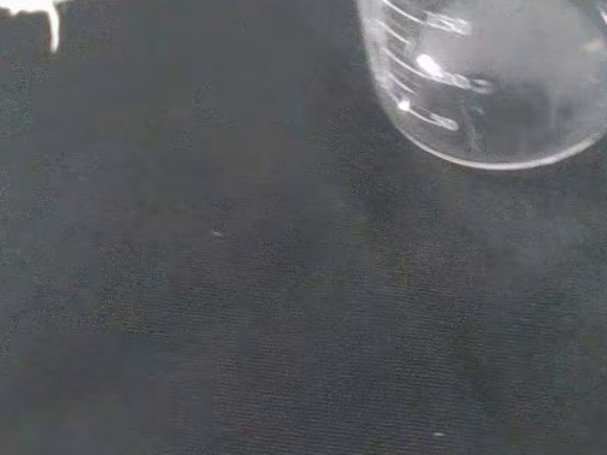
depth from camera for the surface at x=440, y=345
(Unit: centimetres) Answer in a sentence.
Seen from the camera, the surface at x=440, y=345 lies at a depth of 19.5cm.
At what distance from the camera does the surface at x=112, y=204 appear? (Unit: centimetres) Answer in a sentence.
The camera sees the surface at x=112, y=204 at a depth of 22.7cm.
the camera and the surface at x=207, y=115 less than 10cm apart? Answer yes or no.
no
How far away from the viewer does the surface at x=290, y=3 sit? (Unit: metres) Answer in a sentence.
The surface at x=290, y=3 is at a depth of 0.248m.
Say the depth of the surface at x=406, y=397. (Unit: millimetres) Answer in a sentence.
The surface at x=406, y=397 appears at a camera distance of 191mm.
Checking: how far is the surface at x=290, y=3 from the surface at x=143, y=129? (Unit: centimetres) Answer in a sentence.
A straight line from the surface at x=290, y=3 to the surface at x=143, y=129 would be 5.6cm long.
